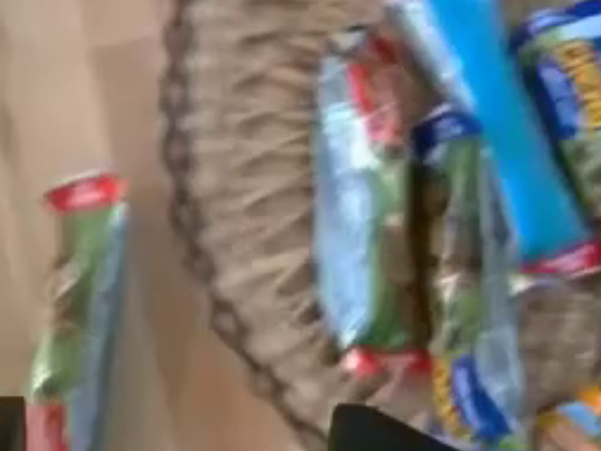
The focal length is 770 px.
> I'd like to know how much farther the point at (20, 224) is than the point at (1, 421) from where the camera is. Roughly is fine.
22 centimeters
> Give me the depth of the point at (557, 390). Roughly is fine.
32 centimeters
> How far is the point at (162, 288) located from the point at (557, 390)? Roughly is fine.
16 centimeters
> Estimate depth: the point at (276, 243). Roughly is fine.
32 centimeters
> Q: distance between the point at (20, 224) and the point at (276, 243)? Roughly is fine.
11 centimeters
